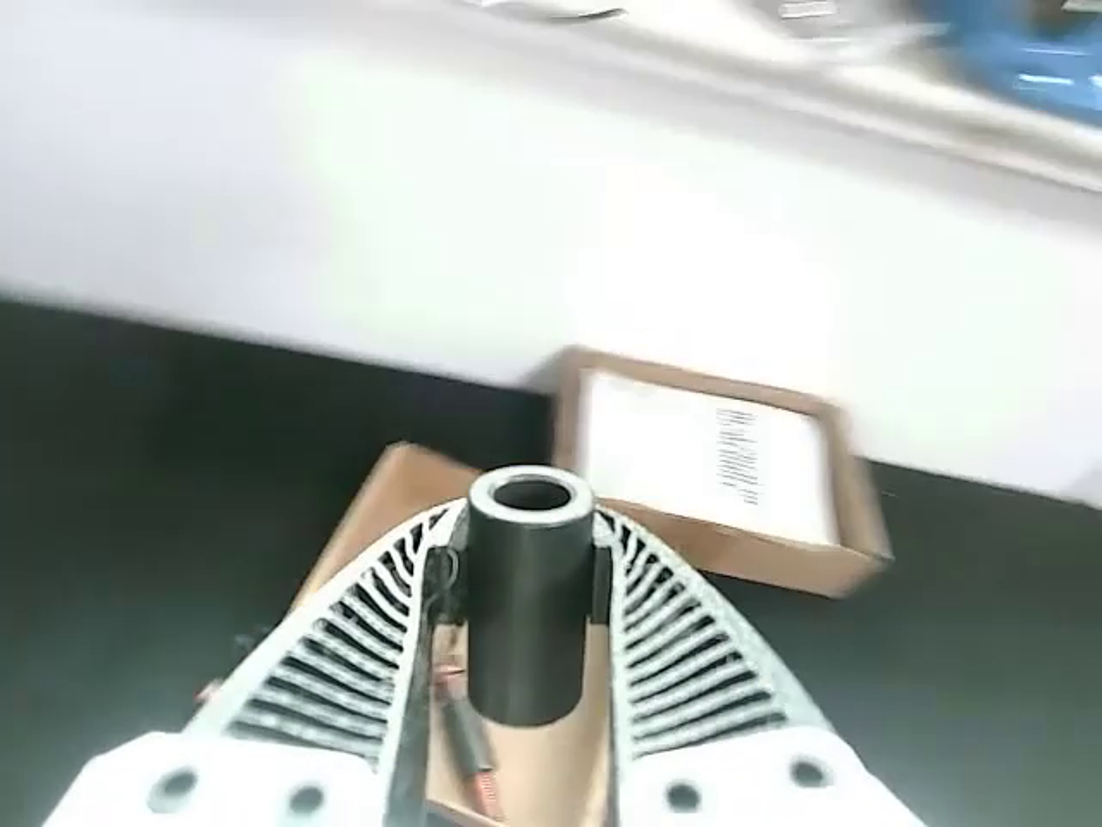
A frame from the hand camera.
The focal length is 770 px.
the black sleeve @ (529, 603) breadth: 20 millimeters.
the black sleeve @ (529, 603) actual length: 44 millimeters.
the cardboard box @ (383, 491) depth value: 422 millimeters.
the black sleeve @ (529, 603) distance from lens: 119 millimeters.
